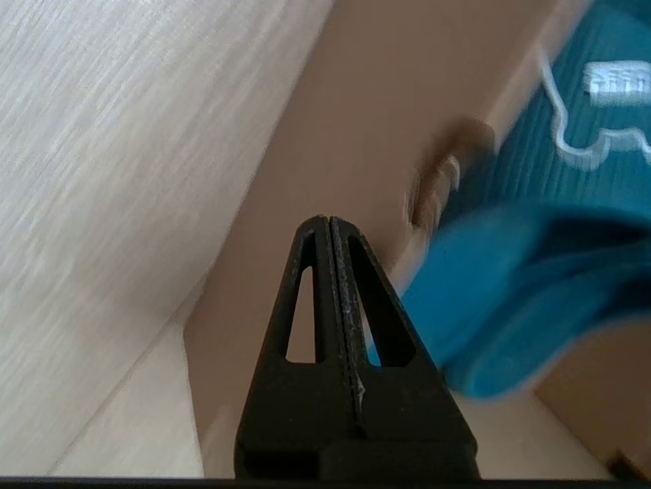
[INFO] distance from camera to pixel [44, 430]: 27.2 cm
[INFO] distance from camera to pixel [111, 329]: 25.3 cm
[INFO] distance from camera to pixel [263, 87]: 20.9 cm
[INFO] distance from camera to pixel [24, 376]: 24.7 cm
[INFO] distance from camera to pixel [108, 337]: 25.5 cm
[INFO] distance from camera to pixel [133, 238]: 22.9 cm
